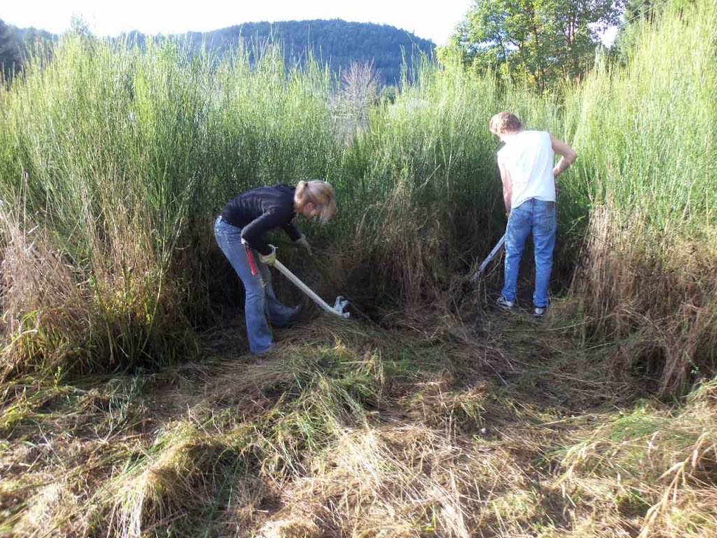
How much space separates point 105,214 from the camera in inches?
111

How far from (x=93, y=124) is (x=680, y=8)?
426 cm

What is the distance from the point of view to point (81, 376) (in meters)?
2.61

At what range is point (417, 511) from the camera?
1.85 m

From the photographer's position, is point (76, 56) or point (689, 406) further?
point (76, 56)

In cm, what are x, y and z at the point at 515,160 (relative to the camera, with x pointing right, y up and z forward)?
(117, 81, 350)

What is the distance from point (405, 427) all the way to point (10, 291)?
221cm

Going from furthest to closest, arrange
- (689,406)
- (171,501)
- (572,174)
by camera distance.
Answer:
1. (572,174)
2. (689,406)
3. (171,501)

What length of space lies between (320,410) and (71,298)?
4.93 ft

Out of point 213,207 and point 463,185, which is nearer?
point 213,207

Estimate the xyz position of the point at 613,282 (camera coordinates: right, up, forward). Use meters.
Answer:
(1.70, -0.09, 3.12)

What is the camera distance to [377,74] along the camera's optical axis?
21.7ft

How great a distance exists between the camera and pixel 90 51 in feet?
10.4

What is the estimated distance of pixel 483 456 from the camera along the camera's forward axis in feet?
7.01

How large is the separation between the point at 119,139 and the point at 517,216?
2794 mm

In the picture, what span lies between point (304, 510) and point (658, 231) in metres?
2.70

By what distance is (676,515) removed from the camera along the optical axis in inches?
66.3

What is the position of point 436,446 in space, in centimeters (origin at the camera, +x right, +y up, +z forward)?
(37, -83, 219)

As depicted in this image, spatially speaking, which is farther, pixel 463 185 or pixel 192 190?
pixel 463 185

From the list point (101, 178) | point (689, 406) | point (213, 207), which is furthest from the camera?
point (213, 207)

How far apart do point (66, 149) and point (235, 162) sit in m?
1.15

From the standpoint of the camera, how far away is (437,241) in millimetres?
3799

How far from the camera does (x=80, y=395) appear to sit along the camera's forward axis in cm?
248
